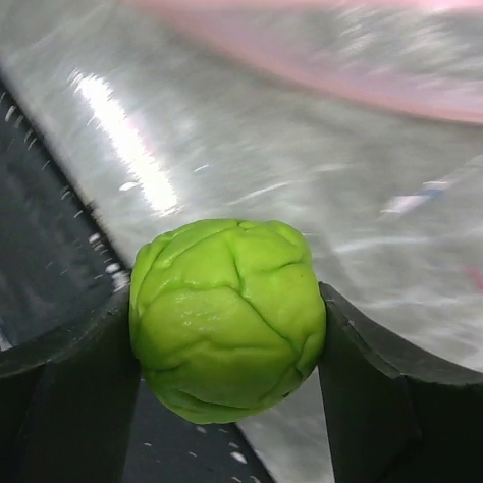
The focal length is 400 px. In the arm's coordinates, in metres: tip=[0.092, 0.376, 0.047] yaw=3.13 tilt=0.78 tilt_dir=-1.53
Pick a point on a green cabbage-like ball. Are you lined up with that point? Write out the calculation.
Green cabbage-like ball: at (228, 319)
Going straight down, the gripper lands at: (231, 292)
Gap right in the image ≈ 0.003 m
Gap up in the image ≈ 0.002 m
Image right, in the arm's axes = (cos(yaw), sin(yaw)) = (cos(3.13), sin(3.13)) = (-1.000, 0.012)
Image up, in the arm's axes = (-sin(yaw), cos(yaw)) = (-0.012, -1.000)
Move = gap right × image right + gap up × image up = 0.003 × (-1.000, 0.012) + 0.002 × (-0.012, -1.000) = (-0.003, -0.002) m
Goal = tip + move = (0.092, 0.376) + (-0.003, -0.002) = (0.089, 0.374) m
Length of the move = √((-0.003)² + (-0.002)²) = 0.004 m
Lined up (within 0.02 m)? 0.004 < 0.02, so yes
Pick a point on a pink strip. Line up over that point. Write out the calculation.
Pink strip: at (400, 71)
Going straight down, the gripper lands at: (231, 292)
Gap right in the image ≈ 0.069 m
Gap up in the image ≈ 0.089 m
Image right, in the arm's axes = (cos(yaw), sin(yaw)) = (cos(3.13), sin(3.13)) = (-1.000, 0.012)
Image up, in the arm's axes = (-sin(yaw), cos(yaw)) = (-0.012, -1.000)
Move = gap right × image right + gap up × image up = 0.069 × (-1.000, 0.012) + 0.089 × (-0.012, -1.000) = (-0.070, -0.088) m
Goal = tip + move = (0.092, 0.376) + (-0.070, -0.088) = (0.022, 0.288) m
Length of the move = √((-0.070)² + (-0.088)²) = 0.112 m
Lined up already (within 0.02 m)? 0.112 ≥ 0.02, so no
